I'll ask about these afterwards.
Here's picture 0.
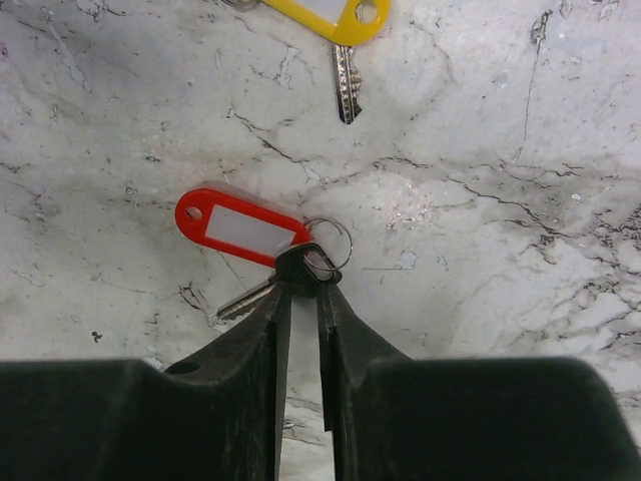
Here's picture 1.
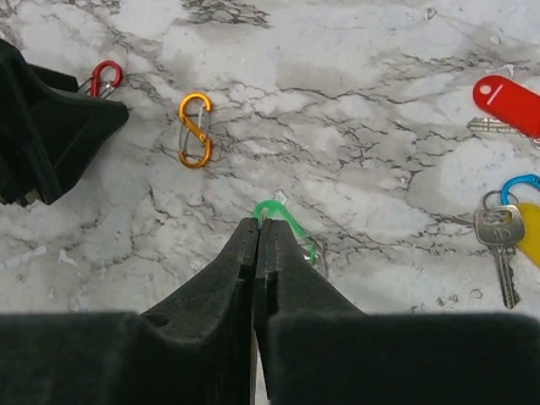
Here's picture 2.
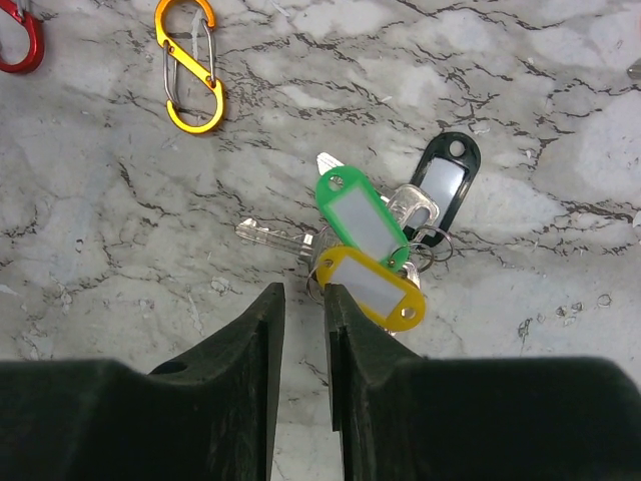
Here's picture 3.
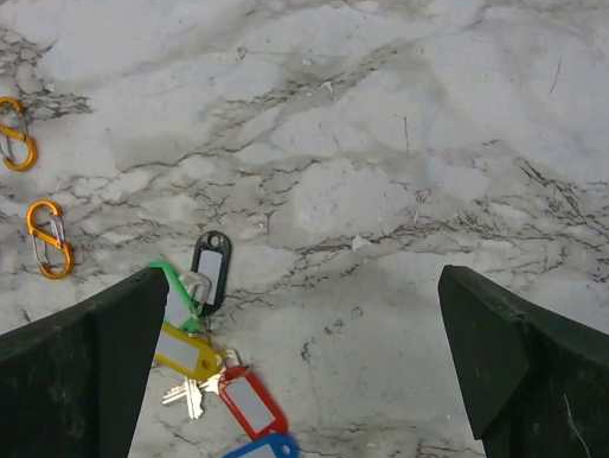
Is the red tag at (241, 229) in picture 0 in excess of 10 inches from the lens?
No.
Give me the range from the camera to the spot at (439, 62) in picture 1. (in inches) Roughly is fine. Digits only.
11
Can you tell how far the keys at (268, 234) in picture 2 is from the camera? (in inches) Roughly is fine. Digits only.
6
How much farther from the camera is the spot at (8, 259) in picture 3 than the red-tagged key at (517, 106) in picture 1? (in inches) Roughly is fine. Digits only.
2
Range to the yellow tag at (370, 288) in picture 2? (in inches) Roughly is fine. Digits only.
6
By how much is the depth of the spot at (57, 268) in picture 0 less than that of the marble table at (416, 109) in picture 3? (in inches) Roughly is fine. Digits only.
4
